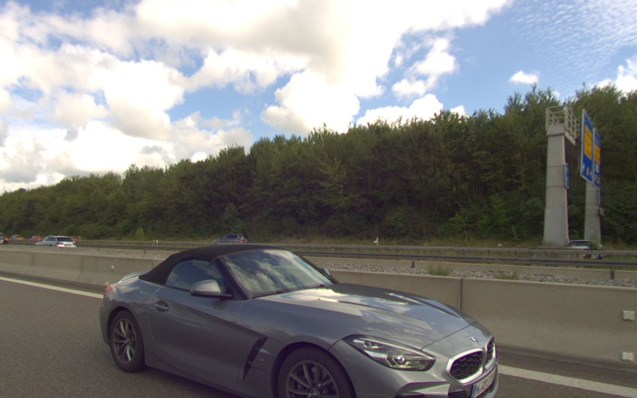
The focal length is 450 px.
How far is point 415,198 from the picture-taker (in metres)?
54.9

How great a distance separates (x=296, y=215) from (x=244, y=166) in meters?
14.6

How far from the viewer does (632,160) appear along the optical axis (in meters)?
46.0

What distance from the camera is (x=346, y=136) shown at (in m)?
59.4

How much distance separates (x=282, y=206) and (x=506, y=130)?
28.6 m

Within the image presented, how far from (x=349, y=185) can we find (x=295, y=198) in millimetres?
7512

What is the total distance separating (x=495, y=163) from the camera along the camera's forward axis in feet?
172

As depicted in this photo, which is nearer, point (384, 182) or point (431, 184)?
point (431, 184)

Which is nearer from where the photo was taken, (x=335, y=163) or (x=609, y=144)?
(x=609, y=144)

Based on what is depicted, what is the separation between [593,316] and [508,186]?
162ft

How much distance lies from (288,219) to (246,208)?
314 inches

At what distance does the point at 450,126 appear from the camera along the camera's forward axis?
5226 centimetres

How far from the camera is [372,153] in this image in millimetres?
58588

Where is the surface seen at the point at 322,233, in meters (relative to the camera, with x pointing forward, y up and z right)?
(58.43, -4.31, 0.43)

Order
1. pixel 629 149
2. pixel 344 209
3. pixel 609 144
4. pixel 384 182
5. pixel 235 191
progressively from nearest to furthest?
pixel 629 149
pixel 609 144
pixel 384 182
pixel 344 209
pixel 235 191

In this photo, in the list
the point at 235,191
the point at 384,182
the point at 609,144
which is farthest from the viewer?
the point at 235,191

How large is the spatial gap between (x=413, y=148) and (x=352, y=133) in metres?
19.0

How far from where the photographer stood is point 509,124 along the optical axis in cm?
4739

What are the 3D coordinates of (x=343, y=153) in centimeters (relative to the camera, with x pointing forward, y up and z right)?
(5844, 559, 310)

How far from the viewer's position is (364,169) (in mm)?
60850

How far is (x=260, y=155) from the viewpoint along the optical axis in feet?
241

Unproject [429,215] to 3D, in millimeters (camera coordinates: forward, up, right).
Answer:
(51504, -1816, 12171)

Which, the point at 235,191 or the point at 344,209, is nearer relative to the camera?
the point at 344,209
